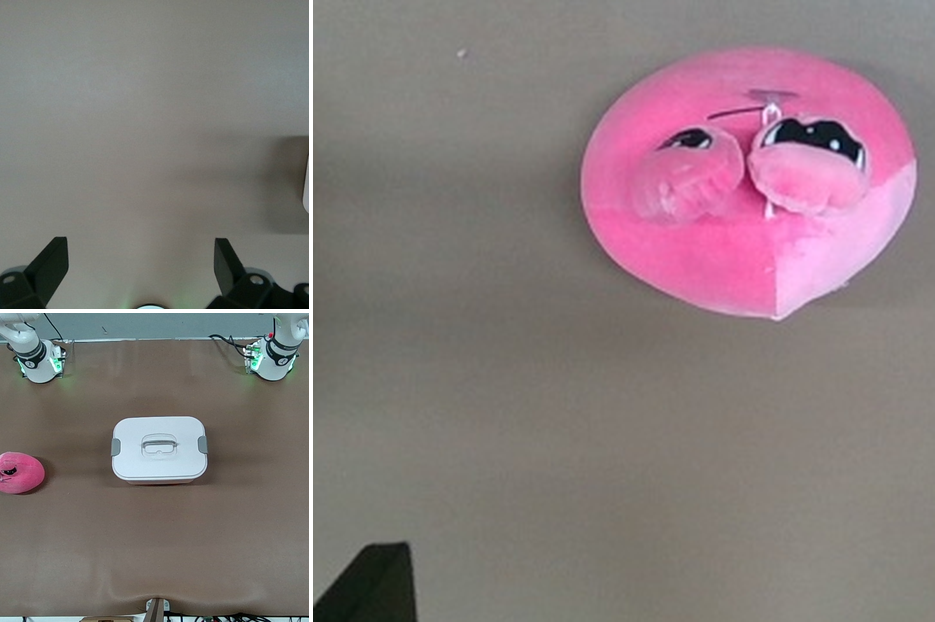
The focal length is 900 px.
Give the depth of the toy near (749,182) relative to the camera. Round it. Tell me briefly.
The camera is separated from the toy near (749,182) by 43 centimeters.
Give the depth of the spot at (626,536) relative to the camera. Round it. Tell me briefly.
The camera is separated from the spot at (626,536) by 67 centimeters.
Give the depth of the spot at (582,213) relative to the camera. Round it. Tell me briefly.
The camera is separated from the spot at (582,213) by 61 centimeters.
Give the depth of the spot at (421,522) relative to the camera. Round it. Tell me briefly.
The camera is separated from the spot at (421,522) by 70 centimeters.
